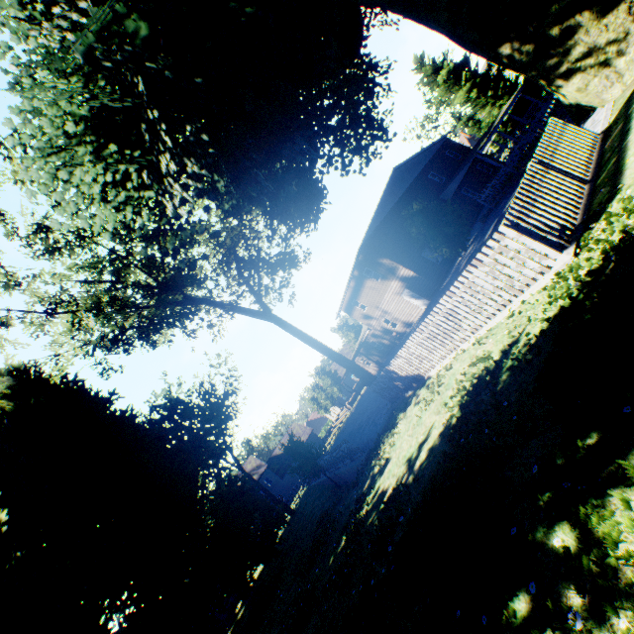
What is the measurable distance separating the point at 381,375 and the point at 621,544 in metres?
10.6

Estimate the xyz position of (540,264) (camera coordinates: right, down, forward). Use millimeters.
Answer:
(4225, -984, 5996)

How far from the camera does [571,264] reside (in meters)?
5.37

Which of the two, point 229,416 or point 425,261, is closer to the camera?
point 425,261

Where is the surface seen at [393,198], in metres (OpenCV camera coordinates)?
(7.03, -10.85, 29.05)

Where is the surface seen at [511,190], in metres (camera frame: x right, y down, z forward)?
(11.09, -7.20, 18.06)

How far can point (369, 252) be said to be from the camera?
1016 inches

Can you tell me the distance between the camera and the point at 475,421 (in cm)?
550

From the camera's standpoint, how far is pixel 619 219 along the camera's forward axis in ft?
15.9

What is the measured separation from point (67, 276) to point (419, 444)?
15.7 m

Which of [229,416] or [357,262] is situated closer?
[357,262]

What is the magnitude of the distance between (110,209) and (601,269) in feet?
47.2

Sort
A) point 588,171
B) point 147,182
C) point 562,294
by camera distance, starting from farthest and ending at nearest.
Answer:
point 147,182 → point 588,171 → point 562,294

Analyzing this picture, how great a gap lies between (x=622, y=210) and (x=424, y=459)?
5573 millimetres

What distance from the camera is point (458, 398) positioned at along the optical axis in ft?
22.9

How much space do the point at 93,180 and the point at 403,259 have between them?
20539 mm

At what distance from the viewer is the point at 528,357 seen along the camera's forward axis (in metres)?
5.05

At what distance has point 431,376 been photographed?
10500mm

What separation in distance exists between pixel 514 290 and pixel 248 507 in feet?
73.6

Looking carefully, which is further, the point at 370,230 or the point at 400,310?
the point at 400,310

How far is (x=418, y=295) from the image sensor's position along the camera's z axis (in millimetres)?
26297

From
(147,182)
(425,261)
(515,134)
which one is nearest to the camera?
(147,182)

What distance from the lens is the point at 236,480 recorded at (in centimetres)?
2525
